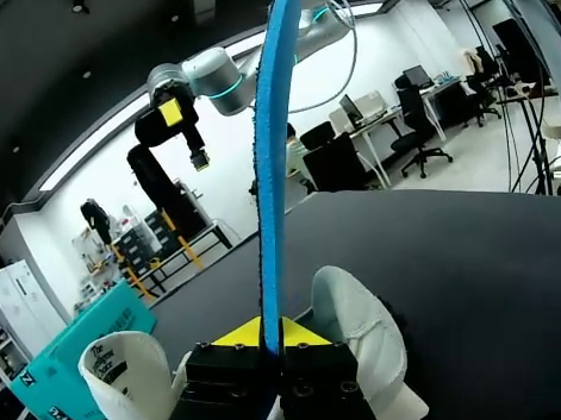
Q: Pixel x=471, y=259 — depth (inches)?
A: The depth is 8.1 inches.
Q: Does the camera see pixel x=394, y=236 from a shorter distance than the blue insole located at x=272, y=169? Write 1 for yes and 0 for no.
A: 0
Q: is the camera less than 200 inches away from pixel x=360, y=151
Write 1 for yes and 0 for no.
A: 1
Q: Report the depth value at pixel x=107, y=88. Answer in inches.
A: Estimated at 92.9 inches.
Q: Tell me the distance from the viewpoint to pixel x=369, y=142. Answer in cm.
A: Roughly 299.0 centimeters from the viewpoint.
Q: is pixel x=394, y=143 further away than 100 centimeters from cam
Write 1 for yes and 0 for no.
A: 1
